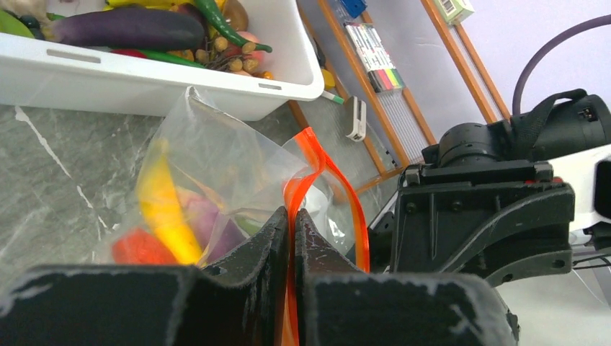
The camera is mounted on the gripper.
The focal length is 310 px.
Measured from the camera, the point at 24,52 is 24.5 centimeters away.
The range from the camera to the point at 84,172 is 36.8 centimeters.
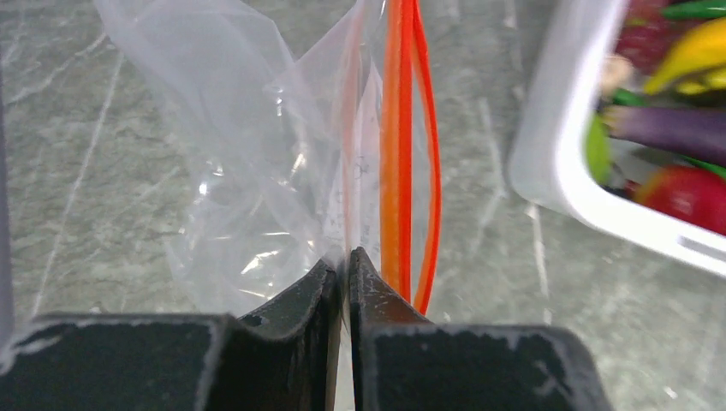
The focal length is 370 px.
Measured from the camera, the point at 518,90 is 36.8 centimeters away.
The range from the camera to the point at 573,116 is 21.9 centimeters.
